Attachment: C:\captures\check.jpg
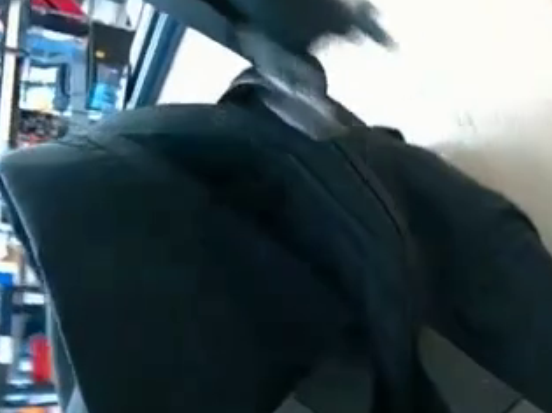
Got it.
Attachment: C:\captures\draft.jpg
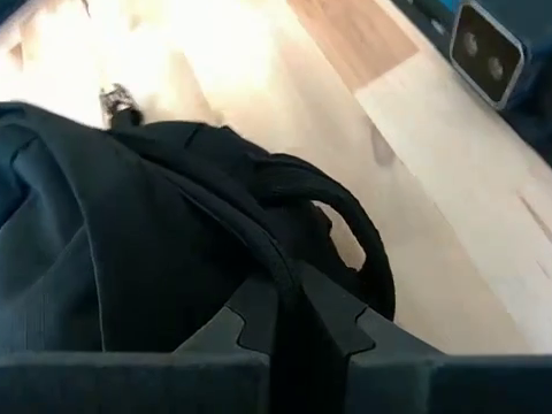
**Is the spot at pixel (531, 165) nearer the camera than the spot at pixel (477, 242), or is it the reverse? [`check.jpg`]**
the spot at pixel (477, 242)

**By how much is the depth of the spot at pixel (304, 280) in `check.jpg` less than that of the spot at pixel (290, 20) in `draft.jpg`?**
6.7 inches

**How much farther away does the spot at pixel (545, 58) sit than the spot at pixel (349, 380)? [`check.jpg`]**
~3.3 inches

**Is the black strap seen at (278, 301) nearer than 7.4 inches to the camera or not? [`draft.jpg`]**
yep

